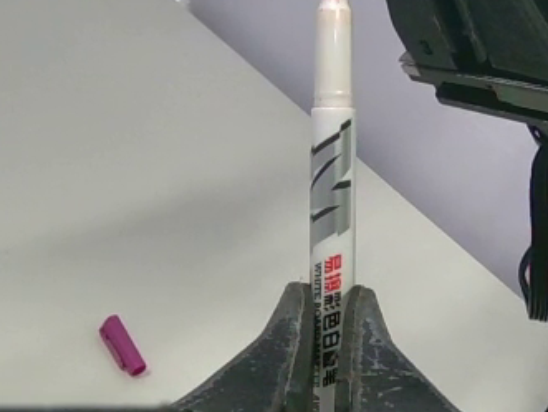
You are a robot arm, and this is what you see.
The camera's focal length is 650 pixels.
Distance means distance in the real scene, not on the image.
Q1. How far is pixel (x=485, y=124) away from pixel (x=360, y=252)?
A1. My estimate is 211 mm.

Q2. Give the depth of pixel (x=485, y=124) relative to the camera.
A2. Looks like 683 mm.

Q3. Work out how far pixel (x=499, y=222) is from the camera's viewpoint.
A3. 693 mm or so.

